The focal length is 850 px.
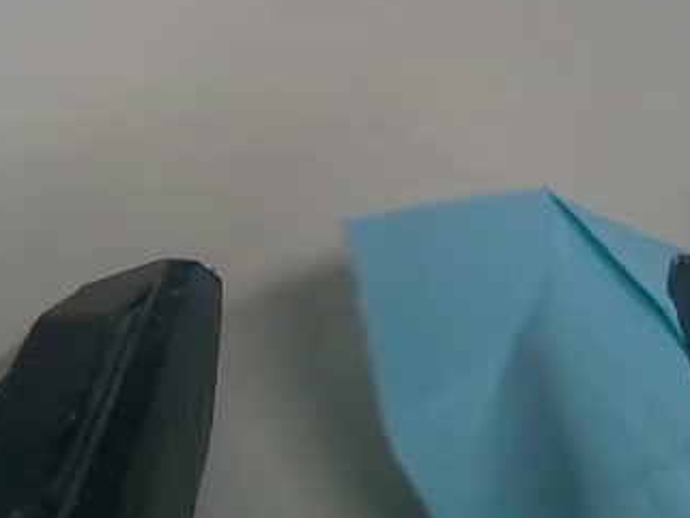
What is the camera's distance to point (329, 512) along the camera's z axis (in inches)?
3.98

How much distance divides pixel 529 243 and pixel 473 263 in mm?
13

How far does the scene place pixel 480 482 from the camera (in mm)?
106

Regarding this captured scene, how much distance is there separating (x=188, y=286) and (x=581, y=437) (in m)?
0.060

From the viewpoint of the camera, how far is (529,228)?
13.6 cm

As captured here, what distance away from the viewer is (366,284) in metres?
0.115

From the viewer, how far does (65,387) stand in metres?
0.065

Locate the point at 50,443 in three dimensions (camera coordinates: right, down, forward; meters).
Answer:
(-0.021, 0.013, 0.061)

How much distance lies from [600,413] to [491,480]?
0.021m

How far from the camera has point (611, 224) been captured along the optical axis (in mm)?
147

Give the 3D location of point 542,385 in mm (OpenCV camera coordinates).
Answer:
(27, 17, 117)

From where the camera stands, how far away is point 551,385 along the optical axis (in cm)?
11.8

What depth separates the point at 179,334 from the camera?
79 mm

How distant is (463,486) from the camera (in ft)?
0.345

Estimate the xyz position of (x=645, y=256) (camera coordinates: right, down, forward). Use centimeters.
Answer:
(5.2, 0.0, 14.4)
